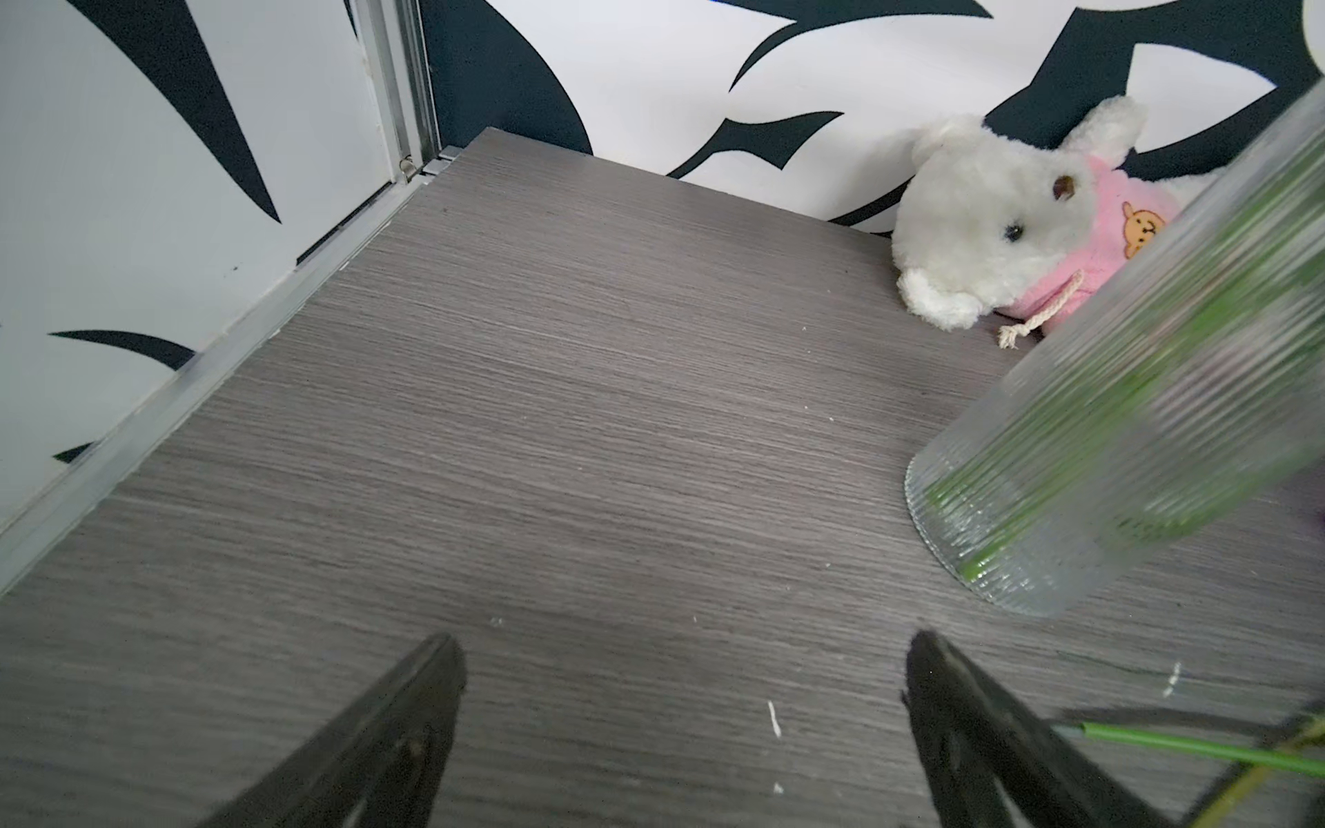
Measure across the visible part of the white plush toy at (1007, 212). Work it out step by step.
Physical size ~ 23.4 cm
Endpoints: (909, 307), (1127, 98)
Size in pixels = sqrt((1127 - 909)**2 + (307 - 98)**2) = 302 px
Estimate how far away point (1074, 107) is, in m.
0.365
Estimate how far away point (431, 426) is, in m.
0.205
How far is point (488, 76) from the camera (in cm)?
38.3
